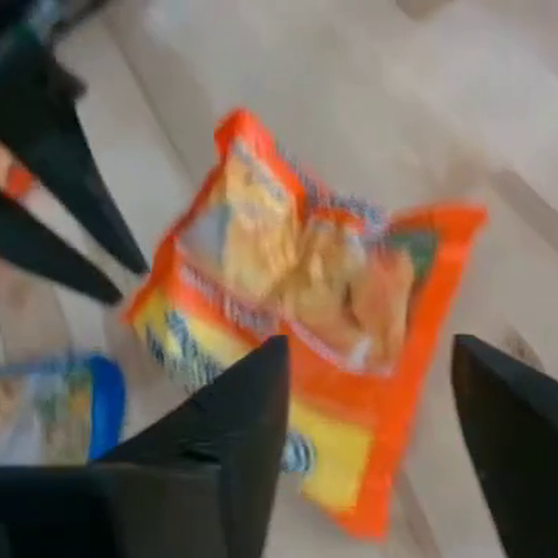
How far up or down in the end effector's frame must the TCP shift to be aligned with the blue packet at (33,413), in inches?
Move 2.9 in down.

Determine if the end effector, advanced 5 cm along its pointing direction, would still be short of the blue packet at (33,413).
yes

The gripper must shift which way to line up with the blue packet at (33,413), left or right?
Left.

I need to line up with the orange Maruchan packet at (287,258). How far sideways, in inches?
Just about 1.1 in to the left.

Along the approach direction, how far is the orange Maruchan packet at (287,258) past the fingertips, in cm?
8.8 cm in the pointing direction.

